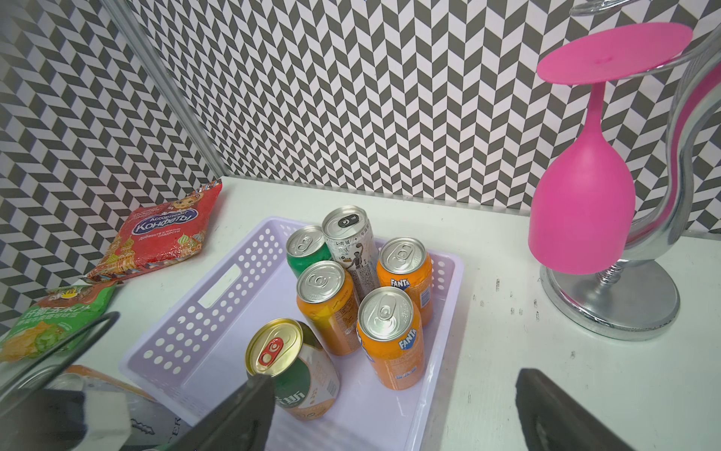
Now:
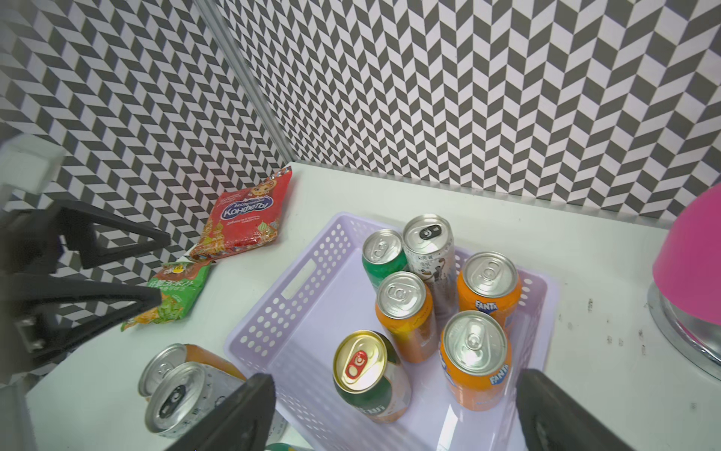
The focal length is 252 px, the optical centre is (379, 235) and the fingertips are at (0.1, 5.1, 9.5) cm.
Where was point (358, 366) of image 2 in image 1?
[272, 352]
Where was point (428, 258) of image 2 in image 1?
[345, 243]
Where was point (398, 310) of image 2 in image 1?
[318, 295]
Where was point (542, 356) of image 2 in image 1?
[449, 324]
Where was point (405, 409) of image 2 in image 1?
[332, 401]
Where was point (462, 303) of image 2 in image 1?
[380, 285]
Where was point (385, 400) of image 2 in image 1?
[303, 385]
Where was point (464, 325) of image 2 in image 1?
[378, 300]
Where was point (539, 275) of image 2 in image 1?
[448, 256]
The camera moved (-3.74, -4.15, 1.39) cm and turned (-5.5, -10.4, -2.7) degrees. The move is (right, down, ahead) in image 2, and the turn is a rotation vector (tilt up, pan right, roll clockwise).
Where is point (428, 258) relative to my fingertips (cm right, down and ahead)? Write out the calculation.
Same point in image 1: (345, 243)
Lens distortion: small
Without the rotation = (345, 243) rotated by (5.5, 10.4, 2.7) degrees = (391, 218)
Parallax in y = 218 - 258 = -40 px
Pixels from centre = 218 - 235 = -17 px
Depth = (focal length * move down - pixels from centre * move ahead) / parallax = (252 * (-4.15) - (-17) * 1.39) / (-40) = (-1045.8 - (-23.63)) / (-40) = -1022.17 / (-40) = 25.6 cm
Right of the camera: about 4.9 cm
Down from the camera: about 2.1 cm
From the fingertips = (right, down, depth) - fingertips = (4.9, 2.1, 25.6) - (0.1, 5.1, 9.5) = (4.8, -3.0, 16.1) cm
Between the fingers? no
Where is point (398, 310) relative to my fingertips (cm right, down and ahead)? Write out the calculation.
Same point in image 1: (318, 295)
Lens distortion: small
Without the rotation = (318, 295) rotated by (5.5, 10.4, 2.7) degrees = (363, 267)
Parallax in y = 267 - 310 = -43 px
Pixels from centre = 267 - 235 = 32 px
Depth = (focal length * move down - pixels from centre * move ahead) / parallax = (252 * (-4.15) - 32 * 1.39) / (-43) = (-1045.8 - 44.48) / (-43) = -1090.28 / (-43) = 25.4 cm
Right of the camera: about 1.9 cm
Down from the camera: about 6.9 cm
From the fingertips = (right, down, depth) - fingertips = (1.9, 6.9, 25.4) - (0.1, 5.1, 9.5) = (1.8, 1.8, 15.9) cm
Between the fingers? no
